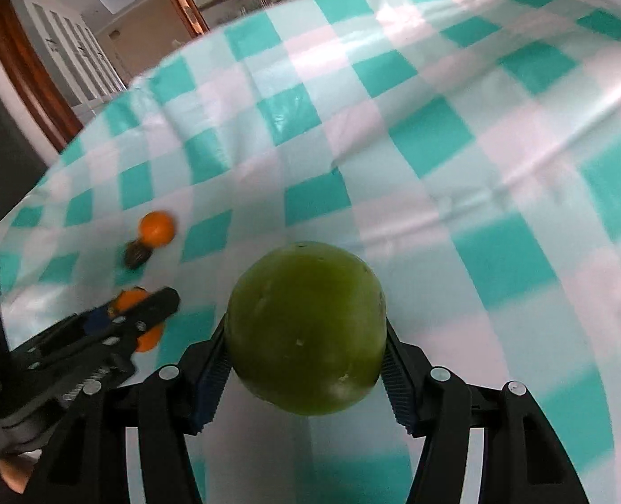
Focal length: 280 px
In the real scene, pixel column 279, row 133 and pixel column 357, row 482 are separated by 301 millimeters, point to point.
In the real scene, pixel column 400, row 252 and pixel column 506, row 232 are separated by 75 millimeters, point to point.
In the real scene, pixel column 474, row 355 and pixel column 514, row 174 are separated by 124 millimeters, point to point.
